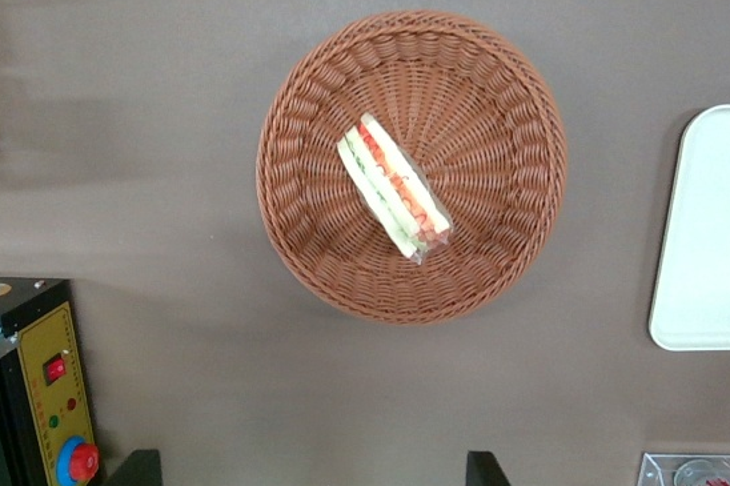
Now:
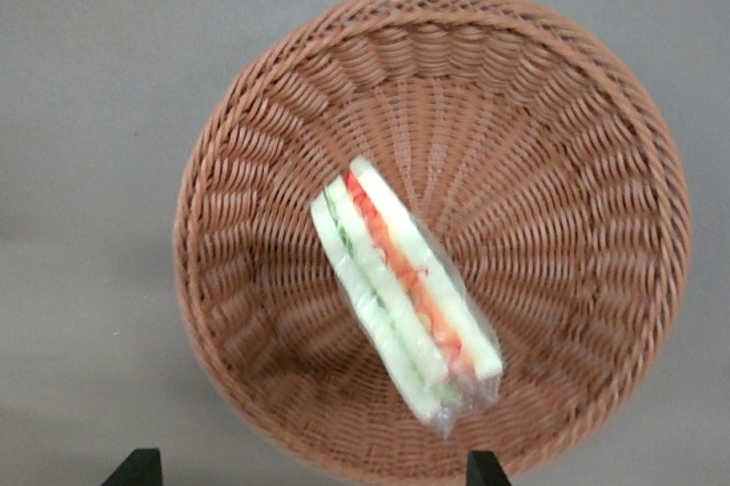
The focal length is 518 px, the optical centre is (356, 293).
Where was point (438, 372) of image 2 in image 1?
[415, 230]
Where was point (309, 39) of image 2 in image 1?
[335, 44]
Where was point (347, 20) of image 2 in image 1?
[356, 32]
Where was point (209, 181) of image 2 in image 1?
[277, 132]
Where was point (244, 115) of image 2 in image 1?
[297, 91]
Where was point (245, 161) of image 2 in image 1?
[296, 119]
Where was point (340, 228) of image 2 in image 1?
[356, 157]
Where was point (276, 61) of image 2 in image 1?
[316, 58]
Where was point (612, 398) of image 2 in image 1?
[526, 258]
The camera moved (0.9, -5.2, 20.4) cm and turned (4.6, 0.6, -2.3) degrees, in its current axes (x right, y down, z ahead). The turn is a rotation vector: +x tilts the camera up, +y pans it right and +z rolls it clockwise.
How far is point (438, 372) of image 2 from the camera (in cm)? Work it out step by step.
Same point in image 1: (415, 230)
Lens distortion: small
With the camera's turn undone = (415, 230) rotated by (-4.6, -0.6, 2.3) degrees = (411, 274)
Parallax in y = 274 − 372 = -98 px
Pixels from centre = 274 − 293 = -19 px
Depth = (focal length × move down − pixels from centre × move ahead) ÷ parallax = (518 × (-5.2) − (-19) × 20.4) ÷ (-98) = (-2693.6 − (-387.6)) ÷ (-98) = -2306 ÷ (-98) = 23.5 cm
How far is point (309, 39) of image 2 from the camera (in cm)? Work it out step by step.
Same point in image 1: (335, 44)
Lens distortion: small
With the camera's turn undone = (335, 44) rotated by (-4.6, -0.6, 2.3) degrees = (339, 93)
Parallax in y = 93 − 39 = 54 px
Pixels from centre = 93 − 293 = -200 px
Depth = (focal length × move down − pixels from centre × move ahead) ÷ parallax = (518 × (-5.2) − (-200) × 20.4) ÷ 54 = (-2693.6 − (-4080)) ÷ 54 = 1386.4 ÷ 54 = 25.7 cm
